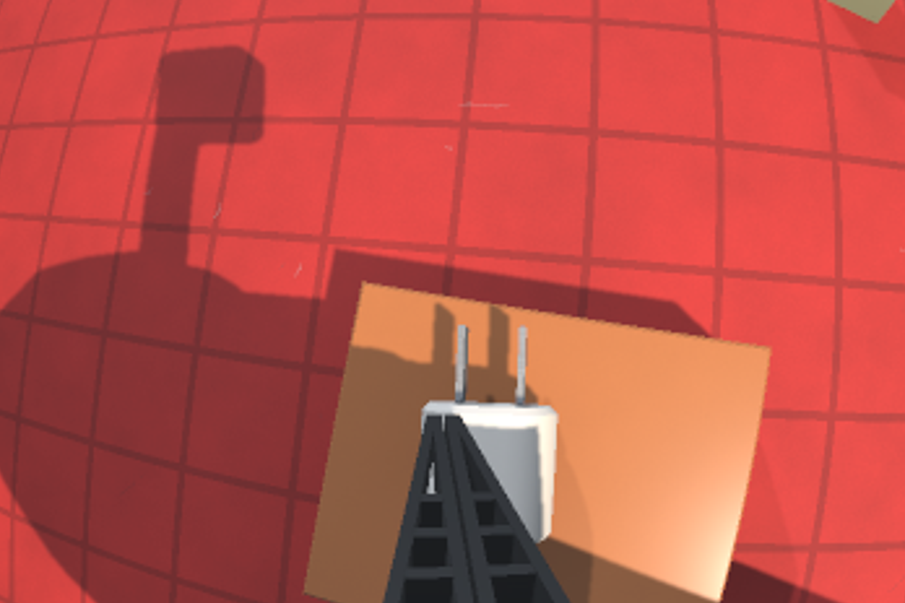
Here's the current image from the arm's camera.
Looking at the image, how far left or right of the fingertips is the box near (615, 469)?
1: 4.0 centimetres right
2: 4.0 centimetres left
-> 1
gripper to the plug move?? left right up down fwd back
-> 1.3 centimetres right, then 0.2 centimetres down, then 0.2 centimetres back
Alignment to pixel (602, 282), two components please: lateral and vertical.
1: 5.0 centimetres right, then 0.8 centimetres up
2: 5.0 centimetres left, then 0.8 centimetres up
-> 1
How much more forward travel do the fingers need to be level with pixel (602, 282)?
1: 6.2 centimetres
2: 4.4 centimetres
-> 1
